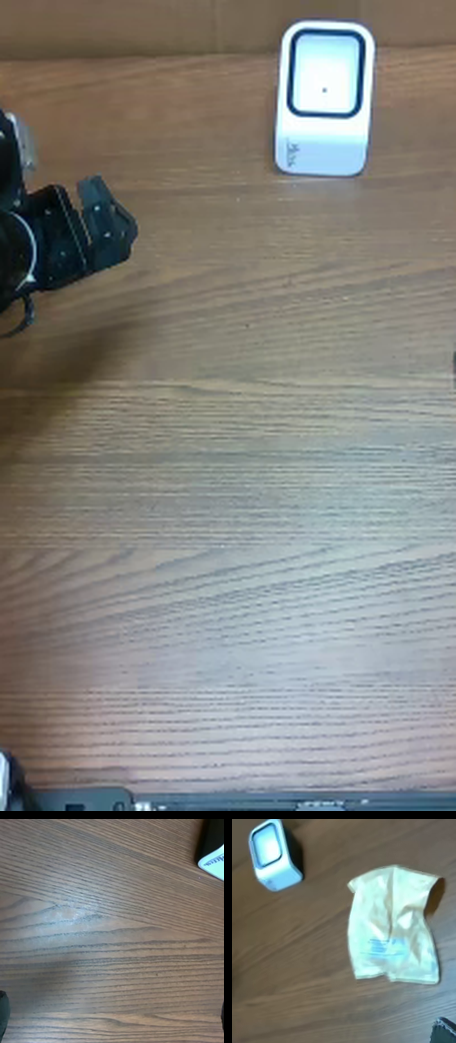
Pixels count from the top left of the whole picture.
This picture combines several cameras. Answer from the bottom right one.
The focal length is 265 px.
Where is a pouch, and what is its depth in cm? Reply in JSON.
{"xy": [393, 925], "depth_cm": 39.6}
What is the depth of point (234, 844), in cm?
66.5
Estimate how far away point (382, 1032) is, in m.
0.396
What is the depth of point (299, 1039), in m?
0.469
